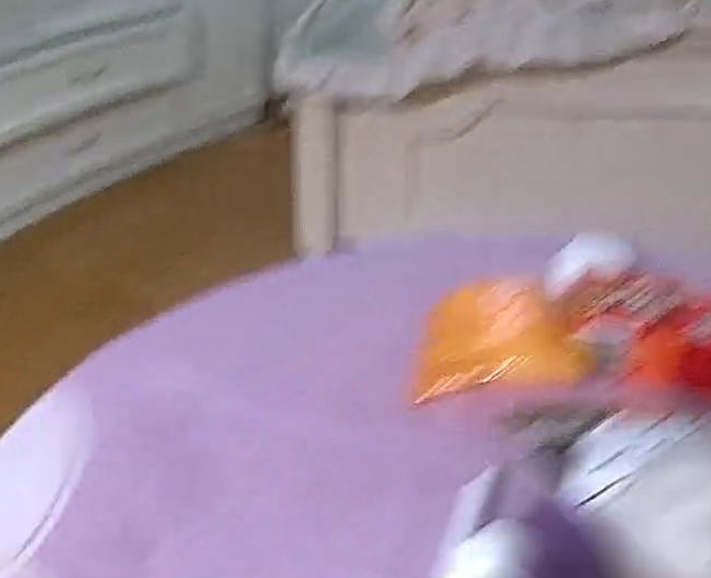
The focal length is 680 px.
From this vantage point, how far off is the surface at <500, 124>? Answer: The depth of the surface at <500, 124> is 1.065 meters.
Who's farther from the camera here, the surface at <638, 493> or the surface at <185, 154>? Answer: Of the surface at <638, 493> and the surface at <185, 154>, the one farther from the camera is the surface at <185, 154>.
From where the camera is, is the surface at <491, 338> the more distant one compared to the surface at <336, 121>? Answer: nope
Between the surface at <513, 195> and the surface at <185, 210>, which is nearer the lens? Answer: In the depth comparison of the surface at <185, 210> and the surface at <513, 195>, the closer one is the surface at <513, 195>.
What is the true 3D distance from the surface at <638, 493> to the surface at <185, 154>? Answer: The segment joining the surface at <638, 493> and the surface at <185, 154> has a length of 2.426 meters.
